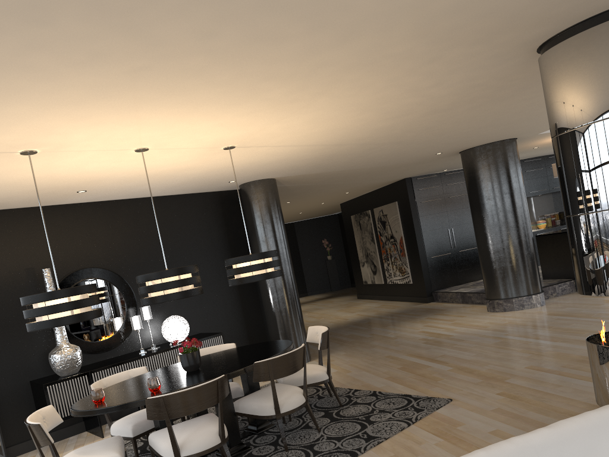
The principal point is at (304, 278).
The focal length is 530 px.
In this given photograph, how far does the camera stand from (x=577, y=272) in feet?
12.8

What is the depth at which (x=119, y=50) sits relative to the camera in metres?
2.55

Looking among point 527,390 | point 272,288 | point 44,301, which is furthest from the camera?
point 272,288

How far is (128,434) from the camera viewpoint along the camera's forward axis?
4489 millimetres

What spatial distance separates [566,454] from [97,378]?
5.20 metres

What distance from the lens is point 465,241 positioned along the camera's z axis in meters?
11.6

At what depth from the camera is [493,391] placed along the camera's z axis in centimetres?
487

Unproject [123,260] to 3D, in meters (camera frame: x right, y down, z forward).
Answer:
(-2.34, -0.23, 6.78)

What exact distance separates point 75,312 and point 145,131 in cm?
145

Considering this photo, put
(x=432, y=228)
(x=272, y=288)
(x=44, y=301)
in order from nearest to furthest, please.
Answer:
(x=44, y=301) → (x=272, y=288) → (x=432, y=228)

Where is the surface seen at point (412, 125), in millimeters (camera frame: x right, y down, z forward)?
(1184, -1684, 5760)

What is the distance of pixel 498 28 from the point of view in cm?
327

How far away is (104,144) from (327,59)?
1976 mm

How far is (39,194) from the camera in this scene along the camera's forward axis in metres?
5.53

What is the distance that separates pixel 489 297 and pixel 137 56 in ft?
24.5

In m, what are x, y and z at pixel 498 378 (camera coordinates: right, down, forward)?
(1.92, 0.99, 5.21)

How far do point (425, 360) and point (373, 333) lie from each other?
2.53 metres

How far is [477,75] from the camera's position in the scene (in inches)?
168

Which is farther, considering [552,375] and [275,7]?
[552,375]

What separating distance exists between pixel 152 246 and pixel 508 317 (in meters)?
5.41

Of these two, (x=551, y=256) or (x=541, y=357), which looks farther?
(x=551, y=256)

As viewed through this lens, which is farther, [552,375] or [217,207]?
[217,207]

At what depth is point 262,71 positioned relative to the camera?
3.21 metres
